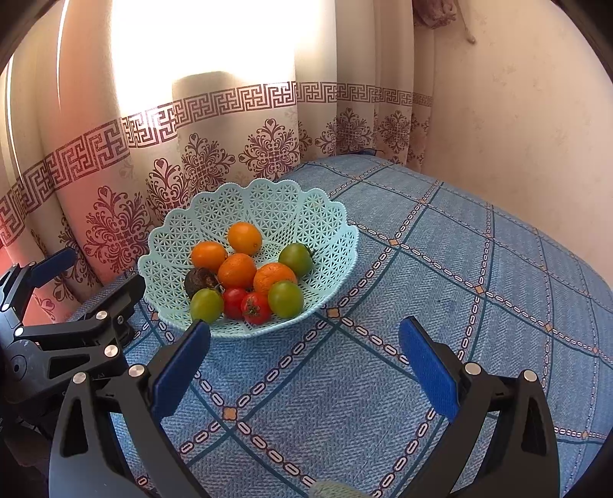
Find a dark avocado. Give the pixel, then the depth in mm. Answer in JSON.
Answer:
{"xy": [200, 282], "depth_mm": 199}

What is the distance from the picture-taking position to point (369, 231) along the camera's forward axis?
29.9 centimetres

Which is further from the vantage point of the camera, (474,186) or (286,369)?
(474,186)

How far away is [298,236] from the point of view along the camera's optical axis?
0.920 feet

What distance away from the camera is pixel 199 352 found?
0.091 metres

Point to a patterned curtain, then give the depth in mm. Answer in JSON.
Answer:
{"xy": [114, 184], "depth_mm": 196}

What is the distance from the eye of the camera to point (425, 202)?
35.3 centimetres

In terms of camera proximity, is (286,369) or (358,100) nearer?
(286,369)

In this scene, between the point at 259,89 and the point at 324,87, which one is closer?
the point at 259,89

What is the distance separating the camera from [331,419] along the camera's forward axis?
5.63 inches

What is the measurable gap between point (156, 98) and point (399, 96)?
66.7cm

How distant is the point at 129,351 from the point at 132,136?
10.32 inches

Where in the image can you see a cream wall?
[517,115]

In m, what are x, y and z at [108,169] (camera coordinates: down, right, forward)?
(-0.093, -0.215, 0.182)

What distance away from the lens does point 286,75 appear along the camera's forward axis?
331 mm

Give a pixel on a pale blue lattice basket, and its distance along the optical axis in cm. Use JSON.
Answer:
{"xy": [329, 215], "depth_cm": 26.1}

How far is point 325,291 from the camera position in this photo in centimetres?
19.3

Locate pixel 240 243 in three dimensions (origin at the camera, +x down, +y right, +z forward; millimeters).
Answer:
(-10, -68, 251)

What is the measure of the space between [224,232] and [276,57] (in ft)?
1.068

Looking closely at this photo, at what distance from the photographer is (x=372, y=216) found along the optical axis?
1.052 ft

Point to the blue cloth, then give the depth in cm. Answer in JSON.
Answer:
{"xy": [459, 307], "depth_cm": 20.9}

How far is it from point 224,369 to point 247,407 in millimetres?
39
